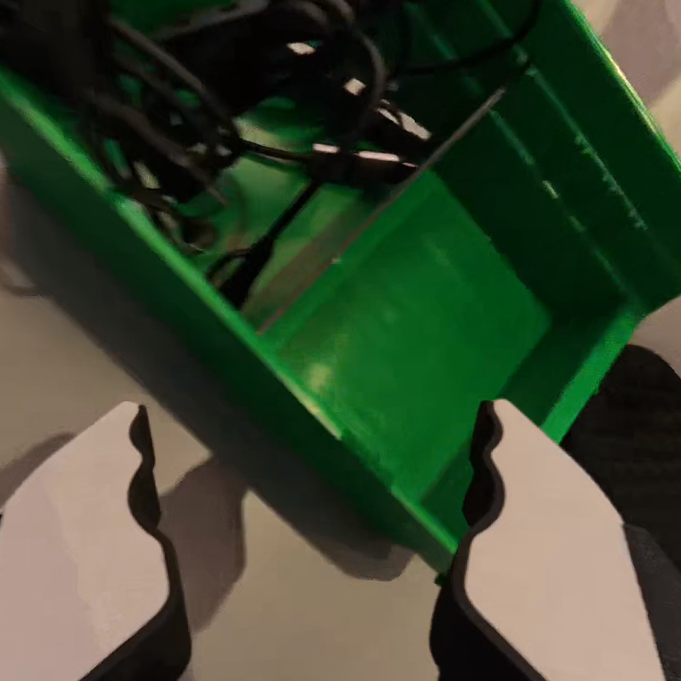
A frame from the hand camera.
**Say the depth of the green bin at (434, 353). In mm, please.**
Depth: 302 mm.

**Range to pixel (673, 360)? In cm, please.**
It's 38.5 cm away.

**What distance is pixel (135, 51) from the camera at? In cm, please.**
That's 16.8 cm.

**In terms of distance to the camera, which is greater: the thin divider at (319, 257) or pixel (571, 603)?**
The more distant is the thin divider at (319, 257).

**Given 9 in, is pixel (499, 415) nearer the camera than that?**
yes

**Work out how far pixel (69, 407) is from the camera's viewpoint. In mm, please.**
217 mm, roughly.

